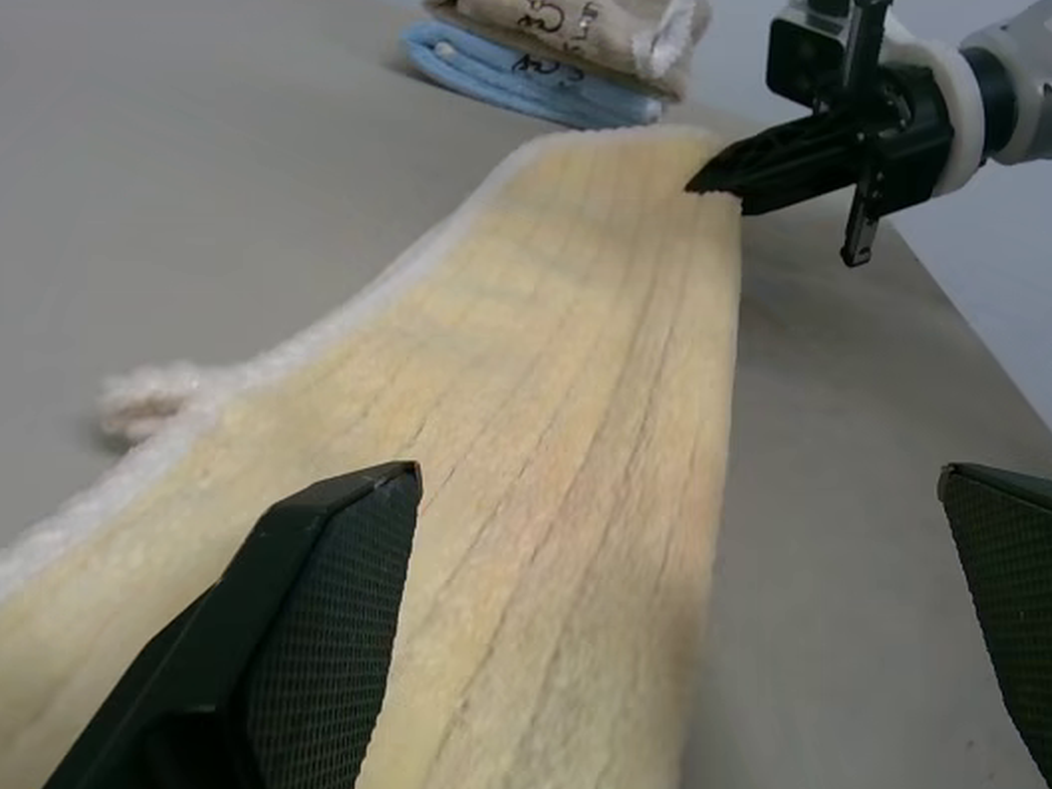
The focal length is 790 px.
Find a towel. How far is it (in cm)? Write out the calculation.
Pixel: (550, 90)
Opposite edges: (519, 110), (536, 59)
Apparent size = √((536 − 519)² + (110 − 59)²) = 54 px
True size ≈ 3.0 cm
Depth = focal length × true size ÷ apparent size = 790 × 3.0 ÷ 54 = 43.9 cm
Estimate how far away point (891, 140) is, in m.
0.30
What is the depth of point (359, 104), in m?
0.39
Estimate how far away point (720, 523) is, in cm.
18.7
